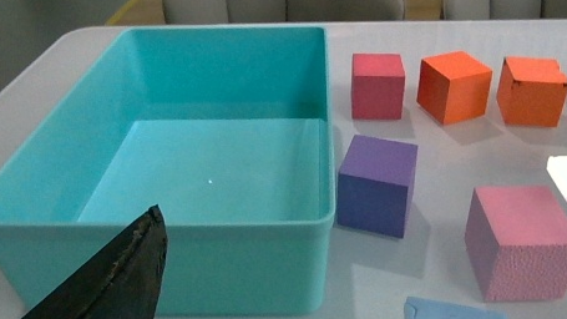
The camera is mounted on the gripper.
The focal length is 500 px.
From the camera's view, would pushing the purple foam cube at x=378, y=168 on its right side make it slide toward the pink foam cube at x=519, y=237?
no
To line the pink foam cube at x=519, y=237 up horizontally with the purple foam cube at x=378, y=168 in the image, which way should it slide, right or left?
left
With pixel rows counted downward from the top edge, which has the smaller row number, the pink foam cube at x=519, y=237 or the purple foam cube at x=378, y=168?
the purple foam cube
